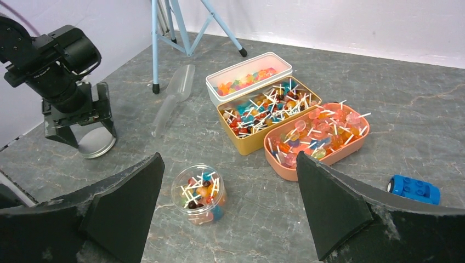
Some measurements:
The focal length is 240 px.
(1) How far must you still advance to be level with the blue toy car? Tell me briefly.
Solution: 71 mm from the fingertips.
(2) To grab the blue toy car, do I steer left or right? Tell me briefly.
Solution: Easy: right.
